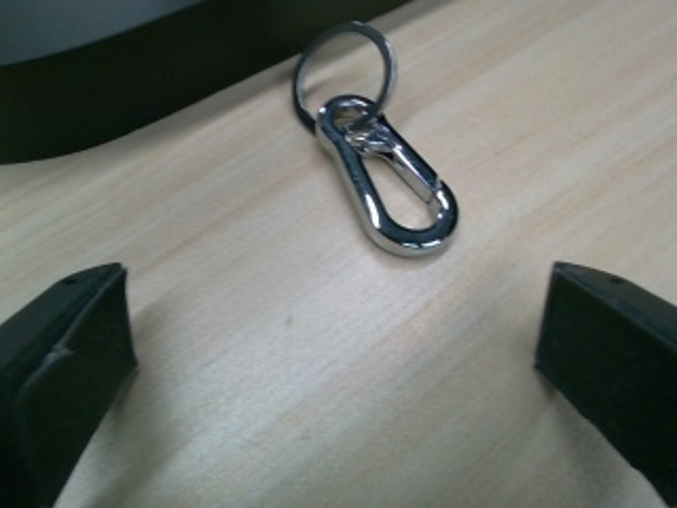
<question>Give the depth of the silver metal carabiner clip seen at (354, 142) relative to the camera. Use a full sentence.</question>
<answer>The camera sees the silver metal carabiner clip seen at (354, 142) at a depth of 4.8in.</answer>
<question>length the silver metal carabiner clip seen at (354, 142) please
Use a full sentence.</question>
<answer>Lengthwise, the silver metal carabiner clip seen at (354, 142) comes in at around 1.9in.</answer>
